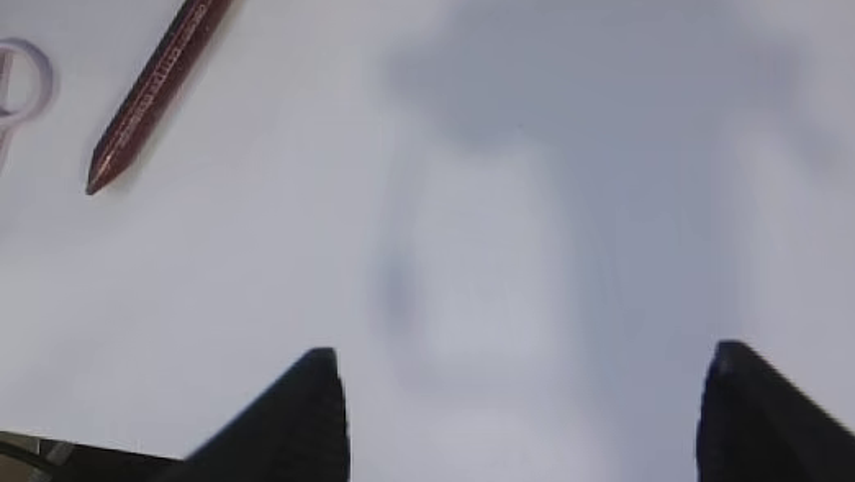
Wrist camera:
- the scissors at pixel (12, 48) distance (gripper tips): 310 mm
